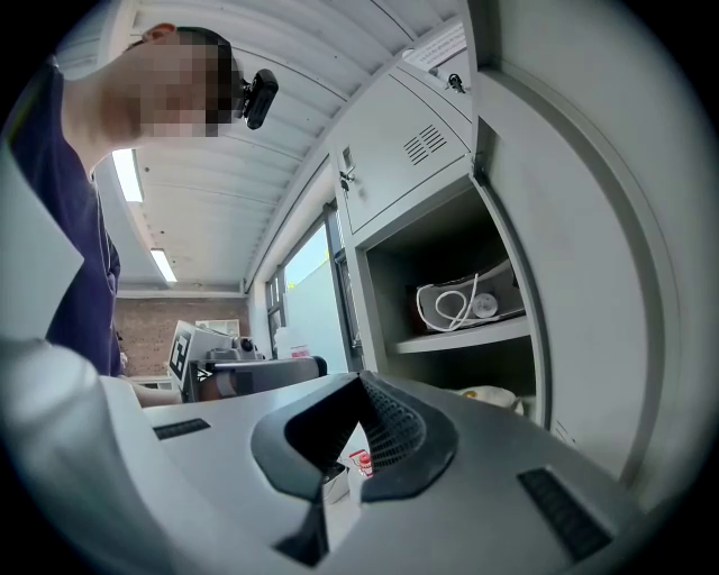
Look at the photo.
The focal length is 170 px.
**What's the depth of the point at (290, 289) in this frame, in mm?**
2506 mm

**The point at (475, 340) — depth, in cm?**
21.9 cm

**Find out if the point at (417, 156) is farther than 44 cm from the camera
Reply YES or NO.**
NO

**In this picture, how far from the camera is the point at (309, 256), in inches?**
84.9 in

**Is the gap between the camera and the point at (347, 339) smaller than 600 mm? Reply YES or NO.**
NO

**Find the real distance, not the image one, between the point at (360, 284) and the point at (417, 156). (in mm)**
251 mm

